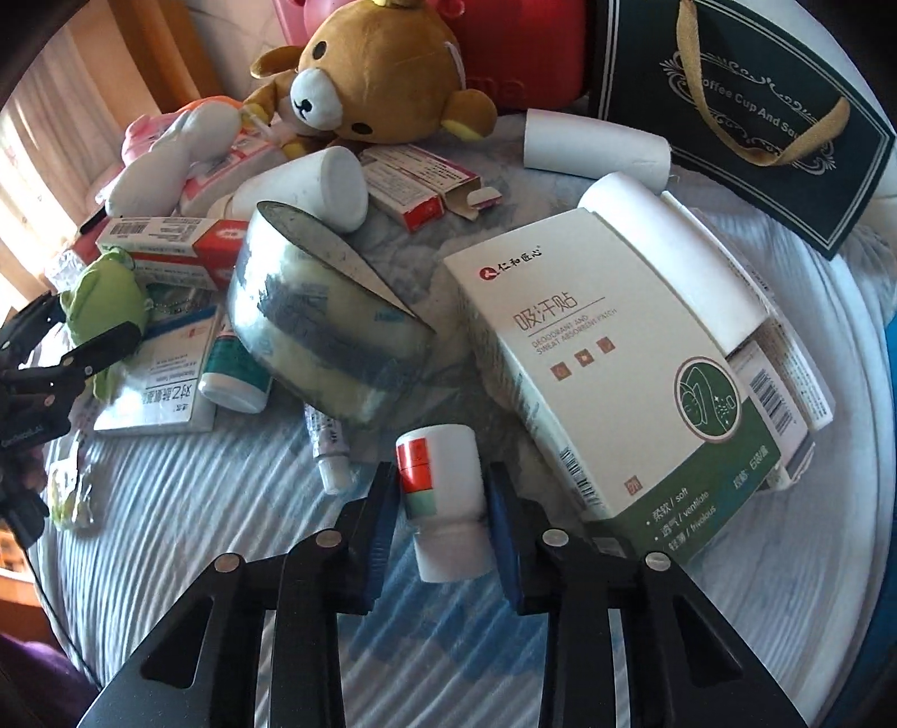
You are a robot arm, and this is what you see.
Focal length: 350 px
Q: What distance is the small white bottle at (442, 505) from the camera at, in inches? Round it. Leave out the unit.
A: 4
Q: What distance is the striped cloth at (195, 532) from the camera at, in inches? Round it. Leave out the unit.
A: 5
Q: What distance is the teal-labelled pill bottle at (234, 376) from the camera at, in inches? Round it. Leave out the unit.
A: 5
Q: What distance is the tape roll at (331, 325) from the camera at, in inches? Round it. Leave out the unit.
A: 4
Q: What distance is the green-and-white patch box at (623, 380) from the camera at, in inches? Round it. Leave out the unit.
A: 4
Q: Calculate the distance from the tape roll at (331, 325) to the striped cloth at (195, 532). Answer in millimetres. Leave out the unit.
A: 130
